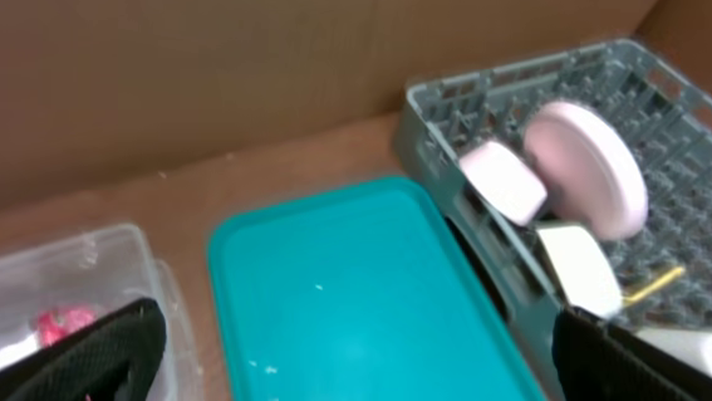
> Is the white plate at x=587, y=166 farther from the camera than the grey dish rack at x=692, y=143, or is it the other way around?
The grey dish rack
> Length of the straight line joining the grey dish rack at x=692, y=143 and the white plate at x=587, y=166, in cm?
Roughly 33.8 centimetres
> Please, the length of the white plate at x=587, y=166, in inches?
Roughly 6.8 inches
